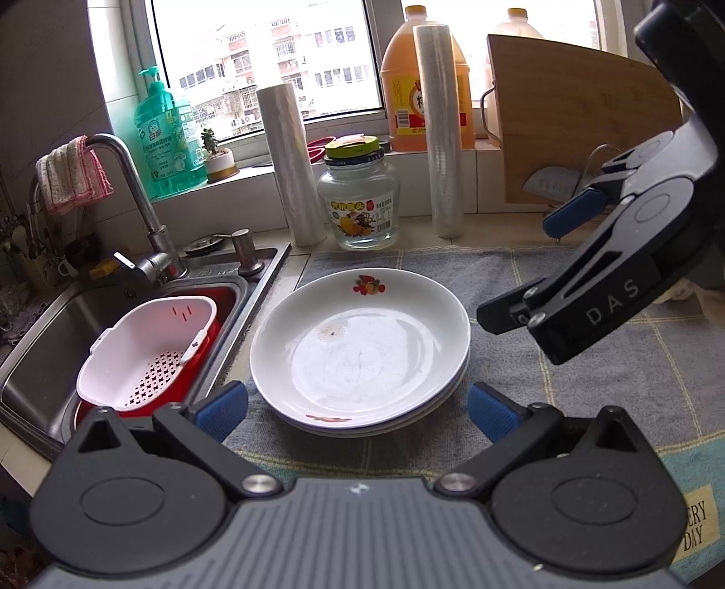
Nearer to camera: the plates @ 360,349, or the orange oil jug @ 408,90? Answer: The plates is nearer the lens.
